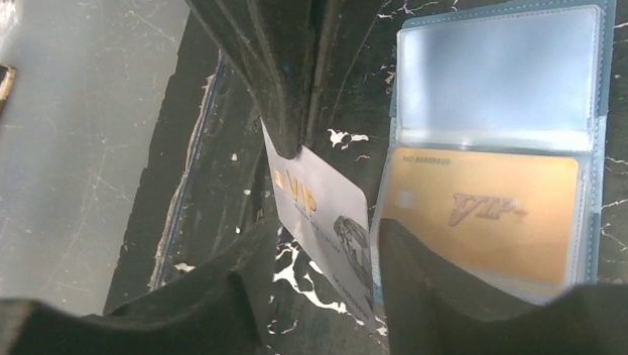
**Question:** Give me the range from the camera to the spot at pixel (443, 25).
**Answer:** 21.4 cm.

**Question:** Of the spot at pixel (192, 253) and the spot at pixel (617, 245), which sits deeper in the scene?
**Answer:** The spot at pixel (192, 253).

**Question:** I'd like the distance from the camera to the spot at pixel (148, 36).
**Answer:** 40.4 cm.

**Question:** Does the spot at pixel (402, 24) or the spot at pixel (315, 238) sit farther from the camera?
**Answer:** The spot at pixel (402, 24).

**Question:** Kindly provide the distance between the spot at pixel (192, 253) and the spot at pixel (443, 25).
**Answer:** 23.1 cm.

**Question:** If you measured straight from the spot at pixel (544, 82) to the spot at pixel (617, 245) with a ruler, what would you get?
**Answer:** 7.7 cm.

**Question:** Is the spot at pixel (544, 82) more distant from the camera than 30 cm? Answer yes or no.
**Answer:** No.

